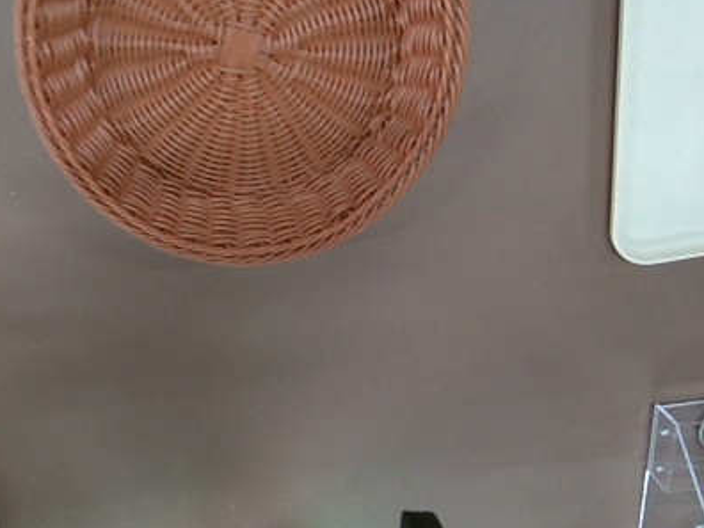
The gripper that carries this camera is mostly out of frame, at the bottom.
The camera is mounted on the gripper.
How far must you still advance to be level with the empty basket at pixel (244,43)? (in cm) Just the number.
35.3

Across and up/down, how far is the empty basket at pixel (244,43) from where the TCP is pointing? (in cm) Just the number. Use signs: + is right and up.
0.8, 17.7

